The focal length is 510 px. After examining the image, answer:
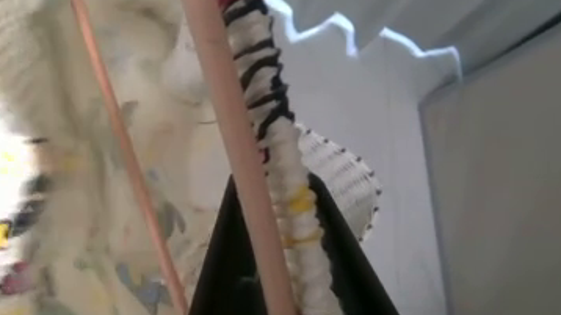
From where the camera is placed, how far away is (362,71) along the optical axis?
5.113 feet

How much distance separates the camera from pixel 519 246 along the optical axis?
1.225 meters

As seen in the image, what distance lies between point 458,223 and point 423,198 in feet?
0.417

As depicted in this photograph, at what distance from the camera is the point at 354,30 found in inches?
61.33

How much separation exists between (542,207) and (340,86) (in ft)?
2.008

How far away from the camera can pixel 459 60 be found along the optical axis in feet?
5.542

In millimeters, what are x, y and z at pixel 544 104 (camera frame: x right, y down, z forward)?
(608, -121, 1245)

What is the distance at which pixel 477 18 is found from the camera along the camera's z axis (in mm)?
1546

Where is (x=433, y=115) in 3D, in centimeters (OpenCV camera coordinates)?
(44.5, -12.2, 155.6)

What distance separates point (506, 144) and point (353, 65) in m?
0.485

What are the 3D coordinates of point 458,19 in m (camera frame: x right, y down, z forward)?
(0.509, -0.397, 1.549)

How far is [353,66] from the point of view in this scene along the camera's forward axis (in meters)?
1.551

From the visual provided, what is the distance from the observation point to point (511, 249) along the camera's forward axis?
4.082 feet

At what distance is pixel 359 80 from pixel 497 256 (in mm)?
617

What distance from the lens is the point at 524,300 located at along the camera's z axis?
1.192 meters

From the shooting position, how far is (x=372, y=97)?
5.054 ft

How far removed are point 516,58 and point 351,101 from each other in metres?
0.426
